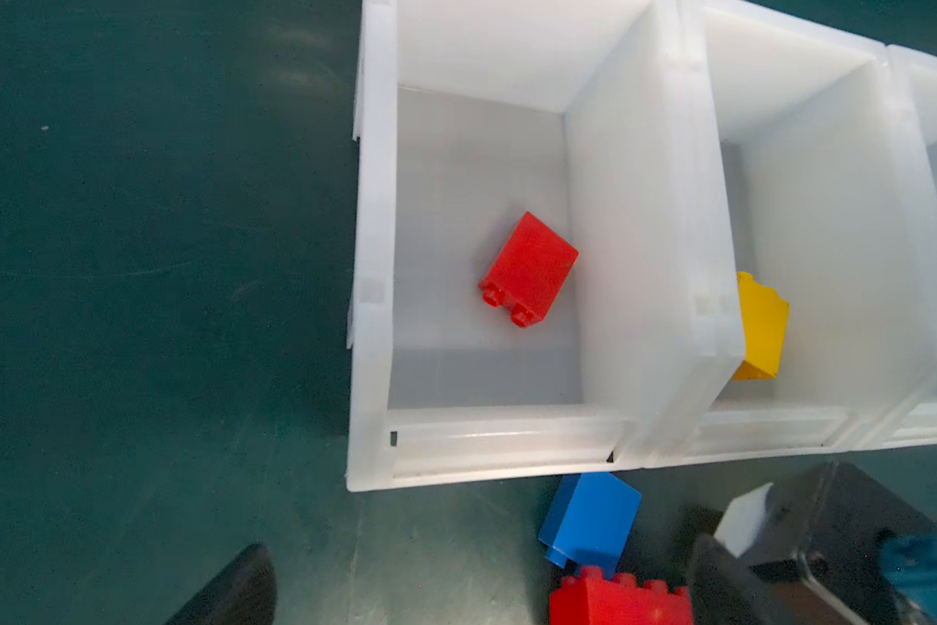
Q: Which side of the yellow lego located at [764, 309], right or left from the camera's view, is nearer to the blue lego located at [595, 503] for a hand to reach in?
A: Left
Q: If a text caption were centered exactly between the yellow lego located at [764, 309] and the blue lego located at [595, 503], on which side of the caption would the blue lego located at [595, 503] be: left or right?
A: Left
